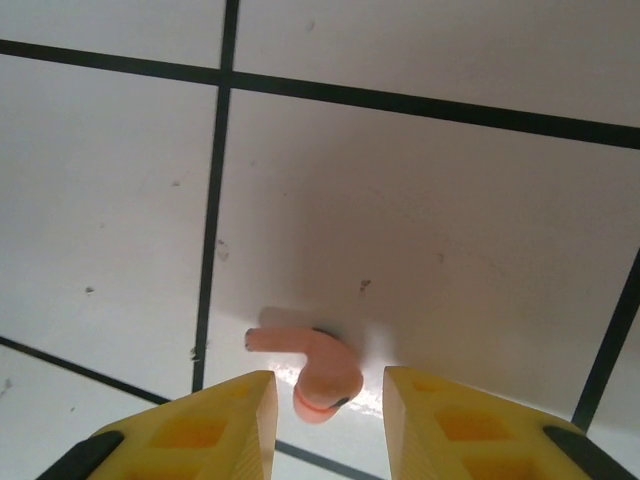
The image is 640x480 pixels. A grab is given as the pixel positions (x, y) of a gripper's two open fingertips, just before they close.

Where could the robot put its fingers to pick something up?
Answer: [[302, 452], [342, 279]]

